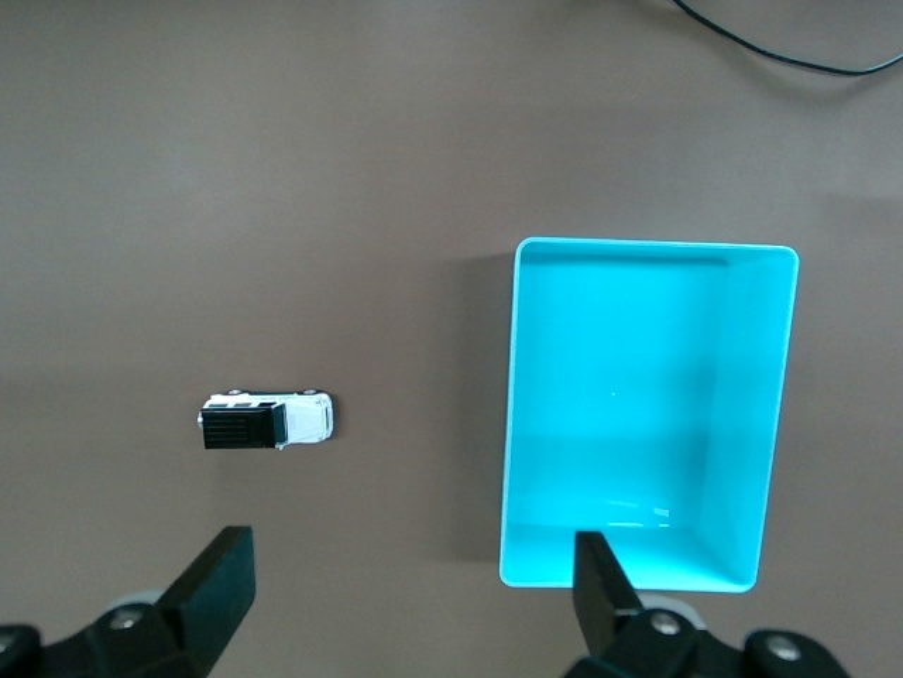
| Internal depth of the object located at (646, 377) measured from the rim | 0.092 m |
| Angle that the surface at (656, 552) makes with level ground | 89° |
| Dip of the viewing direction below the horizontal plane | 81° |
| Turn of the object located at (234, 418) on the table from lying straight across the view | 0° |
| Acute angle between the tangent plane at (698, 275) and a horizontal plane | 1° |
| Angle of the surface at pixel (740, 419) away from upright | 8° |
